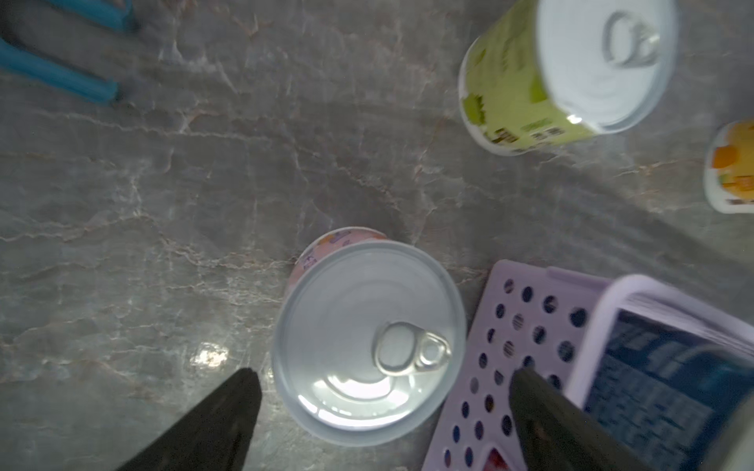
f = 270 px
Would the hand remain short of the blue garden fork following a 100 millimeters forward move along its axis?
Nope
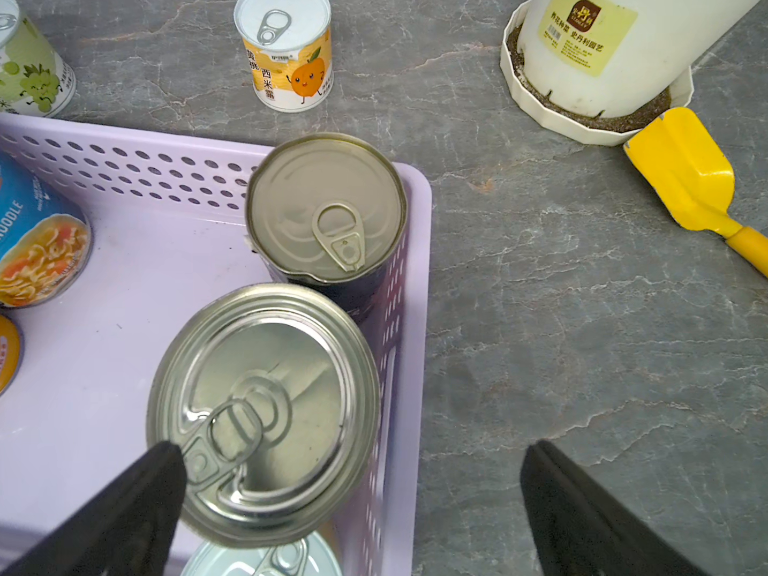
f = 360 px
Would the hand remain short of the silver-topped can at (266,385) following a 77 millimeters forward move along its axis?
Nope
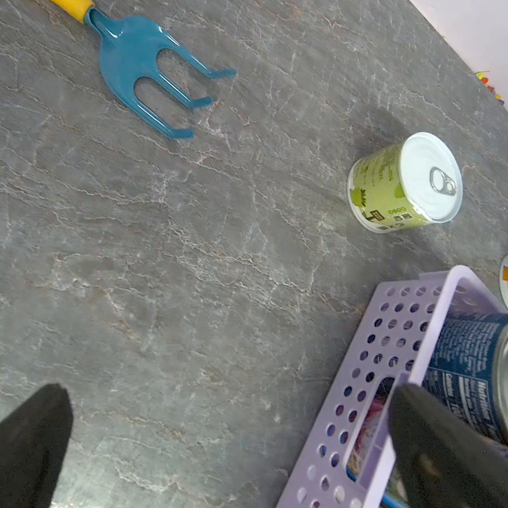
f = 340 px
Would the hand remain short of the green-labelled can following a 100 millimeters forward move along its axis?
Yep
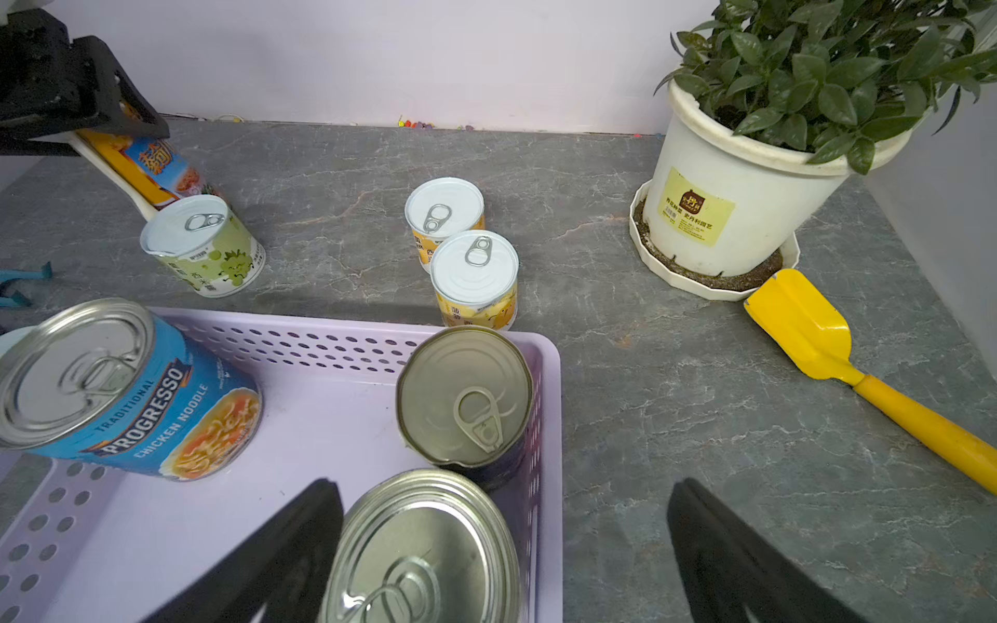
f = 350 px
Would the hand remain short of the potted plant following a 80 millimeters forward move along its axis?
Yep
